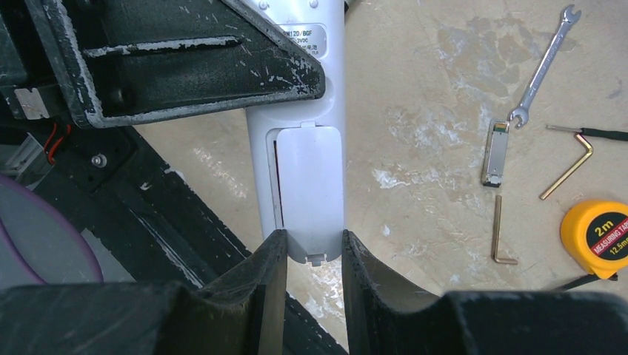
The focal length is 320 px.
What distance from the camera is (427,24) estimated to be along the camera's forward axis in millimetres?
282

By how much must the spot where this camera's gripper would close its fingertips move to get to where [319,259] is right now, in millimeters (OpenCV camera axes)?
(2, 10, 3)

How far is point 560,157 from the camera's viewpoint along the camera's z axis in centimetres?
27.9

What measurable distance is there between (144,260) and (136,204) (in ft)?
0.19

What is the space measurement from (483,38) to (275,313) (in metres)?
0.29

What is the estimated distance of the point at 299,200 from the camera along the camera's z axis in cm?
14.1

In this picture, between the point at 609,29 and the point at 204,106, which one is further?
the point at 609,29

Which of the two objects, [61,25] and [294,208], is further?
[294,208]

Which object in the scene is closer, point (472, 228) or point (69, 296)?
point (69, 296)

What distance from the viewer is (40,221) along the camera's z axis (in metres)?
0.33

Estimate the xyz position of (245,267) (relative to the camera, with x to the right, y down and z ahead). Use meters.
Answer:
(-0.022, 0.025, 0.095)

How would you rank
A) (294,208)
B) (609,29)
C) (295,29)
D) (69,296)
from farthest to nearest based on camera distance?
1. (609,29)
2. (294,208)
3. (295,29)
4. (69,296)

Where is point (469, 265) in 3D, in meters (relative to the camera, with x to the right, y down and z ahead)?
(0.136, 0.076, 0.292)

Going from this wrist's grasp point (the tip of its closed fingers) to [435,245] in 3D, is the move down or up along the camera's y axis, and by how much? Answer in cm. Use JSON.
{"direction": "down", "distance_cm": 3.2}

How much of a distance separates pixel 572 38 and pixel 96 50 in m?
0.34

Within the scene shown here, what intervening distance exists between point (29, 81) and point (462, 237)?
0.30 meters

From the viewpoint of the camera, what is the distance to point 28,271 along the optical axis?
332mm

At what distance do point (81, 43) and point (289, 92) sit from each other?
0.07 m

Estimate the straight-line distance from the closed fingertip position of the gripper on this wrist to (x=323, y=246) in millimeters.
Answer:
5

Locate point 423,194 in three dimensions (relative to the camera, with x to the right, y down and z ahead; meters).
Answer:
(0.094, 0.011, 0.292)

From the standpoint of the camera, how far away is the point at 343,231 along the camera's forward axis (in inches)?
5.75

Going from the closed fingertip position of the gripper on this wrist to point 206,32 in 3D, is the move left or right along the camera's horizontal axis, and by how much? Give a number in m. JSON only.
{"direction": "left", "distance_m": 0.037}

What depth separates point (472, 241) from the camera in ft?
0.95

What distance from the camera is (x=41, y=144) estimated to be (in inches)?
12.61

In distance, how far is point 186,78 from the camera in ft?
0.38

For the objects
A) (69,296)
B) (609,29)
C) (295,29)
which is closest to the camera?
(69,296)

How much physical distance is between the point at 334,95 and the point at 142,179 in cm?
26.0
